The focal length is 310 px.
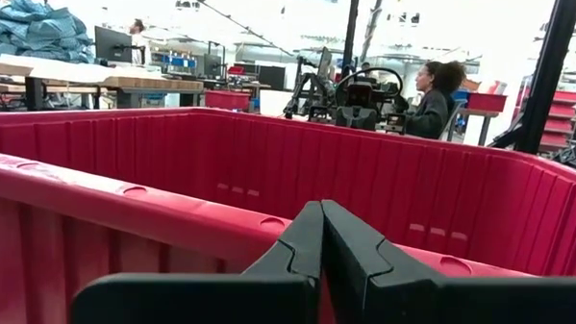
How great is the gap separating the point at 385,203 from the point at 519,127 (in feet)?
1.64

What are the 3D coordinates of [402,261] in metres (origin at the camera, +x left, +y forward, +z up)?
(-0.023, 0.063, -0.020)

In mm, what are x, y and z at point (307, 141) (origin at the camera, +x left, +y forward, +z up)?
(-24, 389, 25)

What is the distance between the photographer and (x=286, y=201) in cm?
40.7

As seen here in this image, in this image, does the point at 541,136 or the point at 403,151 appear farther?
the point at 541,136

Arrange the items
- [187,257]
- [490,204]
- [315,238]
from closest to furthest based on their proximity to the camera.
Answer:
1. [315,238]
2. [187,257]
3. [490,204]

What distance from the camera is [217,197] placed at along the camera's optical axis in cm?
43.8

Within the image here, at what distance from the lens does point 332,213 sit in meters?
0.09

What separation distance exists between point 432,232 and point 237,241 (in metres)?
0.31

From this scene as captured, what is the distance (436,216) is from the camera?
0.36 meters

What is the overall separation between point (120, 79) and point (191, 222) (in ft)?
4.73

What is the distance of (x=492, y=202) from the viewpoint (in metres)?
0.34

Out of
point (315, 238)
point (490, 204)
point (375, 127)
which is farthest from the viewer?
point (375, 127)

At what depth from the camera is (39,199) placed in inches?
5.82

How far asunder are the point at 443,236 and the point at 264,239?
313 mm

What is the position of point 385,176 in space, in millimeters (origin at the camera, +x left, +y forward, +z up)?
(-114, 361, -17)

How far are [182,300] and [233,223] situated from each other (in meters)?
0.09

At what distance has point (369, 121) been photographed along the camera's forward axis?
57.4 centimetres

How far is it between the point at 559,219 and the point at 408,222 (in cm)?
14.4

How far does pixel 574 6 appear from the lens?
0.59 meters

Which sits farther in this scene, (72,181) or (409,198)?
(409,198)

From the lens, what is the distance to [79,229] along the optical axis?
0.500 feet

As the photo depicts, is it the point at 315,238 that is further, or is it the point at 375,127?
the point at 375,127
